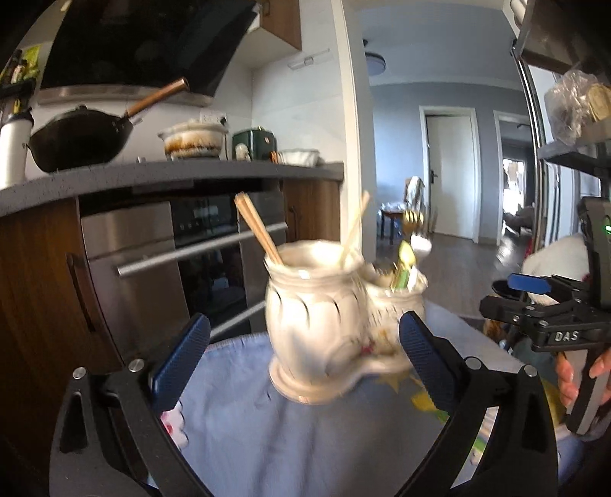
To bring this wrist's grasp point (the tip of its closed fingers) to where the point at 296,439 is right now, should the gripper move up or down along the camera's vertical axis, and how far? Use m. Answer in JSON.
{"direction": "down", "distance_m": 0.133}

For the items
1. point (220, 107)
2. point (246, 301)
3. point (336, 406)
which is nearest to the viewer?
point (336, 406)

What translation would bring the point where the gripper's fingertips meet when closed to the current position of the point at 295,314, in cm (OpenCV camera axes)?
(-0.5, 1.4, 4.5)

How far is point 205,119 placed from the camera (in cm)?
100.5

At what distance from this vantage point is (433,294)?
1.492 metres

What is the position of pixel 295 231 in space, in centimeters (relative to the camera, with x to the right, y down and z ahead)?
(-2.6, -6.8, 82.6)

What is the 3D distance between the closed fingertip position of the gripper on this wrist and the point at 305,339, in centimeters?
5.7

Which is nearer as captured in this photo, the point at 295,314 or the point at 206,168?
the point at 295,314

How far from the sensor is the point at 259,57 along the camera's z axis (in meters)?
1.006

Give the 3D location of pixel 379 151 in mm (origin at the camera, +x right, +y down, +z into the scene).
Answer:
(1193, -1545, 3325)

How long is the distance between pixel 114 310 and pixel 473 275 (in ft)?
7.834

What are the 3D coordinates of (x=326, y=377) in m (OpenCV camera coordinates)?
(0.022, 0.116, 0.193)

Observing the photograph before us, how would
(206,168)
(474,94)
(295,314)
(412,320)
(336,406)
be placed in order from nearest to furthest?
(412,320) → (295,314) → (336,406) → (206,168) → (474,94)

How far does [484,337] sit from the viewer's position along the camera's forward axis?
10.22 inches

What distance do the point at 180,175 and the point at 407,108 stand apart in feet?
12.204

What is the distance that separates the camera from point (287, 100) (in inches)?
43.74

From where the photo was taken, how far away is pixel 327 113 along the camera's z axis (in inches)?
39.93

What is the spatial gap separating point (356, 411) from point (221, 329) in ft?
1.402

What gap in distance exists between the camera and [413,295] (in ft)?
0.668

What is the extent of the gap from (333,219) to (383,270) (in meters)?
0.836

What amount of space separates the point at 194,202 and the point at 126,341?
0.343 m

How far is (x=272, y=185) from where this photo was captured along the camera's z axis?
29.27 inches

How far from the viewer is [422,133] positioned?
288.5 centimetres

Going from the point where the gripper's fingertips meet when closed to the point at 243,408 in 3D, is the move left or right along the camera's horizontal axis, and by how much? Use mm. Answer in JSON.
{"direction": "left", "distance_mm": 59}

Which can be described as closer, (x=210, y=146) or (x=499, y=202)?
(x=210, y=146)

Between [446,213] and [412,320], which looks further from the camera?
[446,213]

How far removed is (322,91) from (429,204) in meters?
2.957
